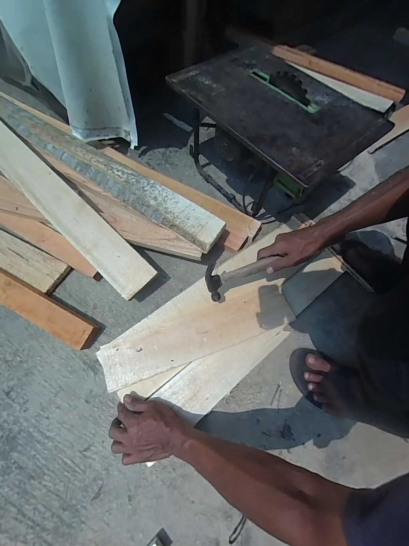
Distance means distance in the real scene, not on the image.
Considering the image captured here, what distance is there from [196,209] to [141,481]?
605mm

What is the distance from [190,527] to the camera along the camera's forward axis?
0.413 m

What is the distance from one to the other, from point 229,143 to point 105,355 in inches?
22.61

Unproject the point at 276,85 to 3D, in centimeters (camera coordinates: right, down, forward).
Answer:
(18.2, -47.4, 56.7)

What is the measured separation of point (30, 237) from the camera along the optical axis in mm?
621

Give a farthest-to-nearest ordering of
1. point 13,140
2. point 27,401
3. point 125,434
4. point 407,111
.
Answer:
point 407,111, point 13,140, point 27,401, point 125,434

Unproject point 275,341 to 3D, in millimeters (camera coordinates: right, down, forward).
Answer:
(170, 165, 537)

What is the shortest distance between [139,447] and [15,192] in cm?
72.6

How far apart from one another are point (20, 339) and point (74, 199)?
1.215ft

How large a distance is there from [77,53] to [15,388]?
808 mm

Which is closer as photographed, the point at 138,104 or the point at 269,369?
the point at 269,369

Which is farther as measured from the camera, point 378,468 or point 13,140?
point 13,140

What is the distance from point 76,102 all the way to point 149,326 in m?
0.672

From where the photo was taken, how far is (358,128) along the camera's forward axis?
0.512m

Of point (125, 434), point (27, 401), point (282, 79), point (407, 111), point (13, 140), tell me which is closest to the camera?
point (125, 434)

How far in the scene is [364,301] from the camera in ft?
1.902

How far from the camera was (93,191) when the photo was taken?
682 mm

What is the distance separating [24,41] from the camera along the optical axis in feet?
1.930

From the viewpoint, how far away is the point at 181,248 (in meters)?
0.573

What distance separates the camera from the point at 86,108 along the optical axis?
0.668 m

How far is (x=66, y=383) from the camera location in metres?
0.506

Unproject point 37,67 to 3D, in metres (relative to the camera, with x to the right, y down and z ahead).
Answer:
(-0.467, -0.574, 0.628)

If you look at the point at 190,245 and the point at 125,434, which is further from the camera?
the point at 190,245
